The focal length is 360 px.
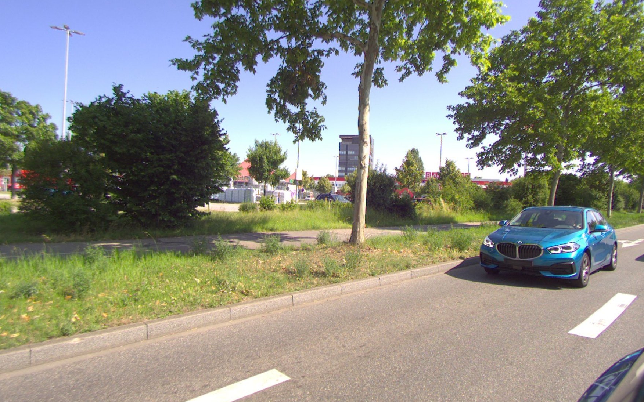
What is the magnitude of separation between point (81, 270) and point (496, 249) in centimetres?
749

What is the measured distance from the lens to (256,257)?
820cm

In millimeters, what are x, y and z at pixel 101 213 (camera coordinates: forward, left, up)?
(11074, 6810, -367)

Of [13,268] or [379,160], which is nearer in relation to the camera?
[13,268]

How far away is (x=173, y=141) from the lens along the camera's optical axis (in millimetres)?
12677

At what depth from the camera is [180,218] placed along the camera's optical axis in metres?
14.0

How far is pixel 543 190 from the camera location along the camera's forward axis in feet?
119

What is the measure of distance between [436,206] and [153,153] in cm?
2086

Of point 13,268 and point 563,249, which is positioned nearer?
point 13,268

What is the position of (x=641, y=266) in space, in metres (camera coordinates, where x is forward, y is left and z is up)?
(8.76, -7.50, -1.48)

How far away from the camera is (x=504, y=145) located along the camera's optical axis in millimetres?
20103

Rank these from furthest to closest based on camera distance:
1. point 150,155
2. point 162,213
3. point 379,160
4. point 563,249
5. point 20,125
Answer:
point 20,125
point 379,160
point 162,213
point 150,155
point 563,249

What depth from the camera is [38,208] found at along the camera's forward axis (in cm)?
1055

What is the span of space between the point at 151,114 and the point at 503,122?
15259 millimetres

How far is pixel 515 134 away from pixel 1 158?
33470 millimetres

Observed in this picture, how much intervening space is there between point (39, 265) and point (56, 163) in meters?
6.42

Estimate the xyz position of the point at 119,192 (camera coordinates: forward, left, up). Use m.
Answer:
(12.11, 6.82, 0.26)

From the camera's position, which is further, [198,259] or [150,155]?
[150,155]

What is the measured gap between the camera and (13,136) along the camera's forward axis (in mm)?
26104

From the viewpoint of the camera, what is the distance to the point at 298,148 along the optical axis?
1602 inches

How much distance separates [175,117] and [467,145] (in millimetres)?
15990

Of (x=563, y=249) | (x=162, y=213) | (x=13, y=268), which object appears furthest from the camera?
(x=162, y=213)

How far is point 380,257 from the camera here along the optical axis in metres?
8.29
